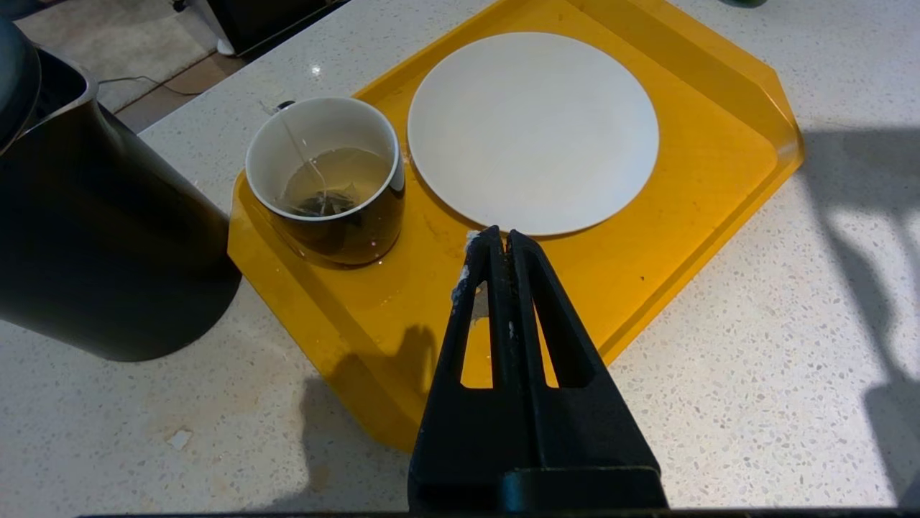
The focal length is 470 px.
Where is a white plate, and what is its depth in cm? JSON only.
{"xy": [535, 123], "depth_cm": 39.3}
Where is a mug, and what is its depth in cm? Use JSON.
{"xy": [320, 124], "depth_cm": 29.8}
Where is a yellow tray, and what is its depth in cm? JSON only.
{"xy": [362, 315], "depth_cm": 33.0}
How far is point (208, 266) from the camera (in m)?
0.305
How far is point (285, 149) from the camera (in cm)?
29.4
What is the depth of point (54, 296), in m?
0.235
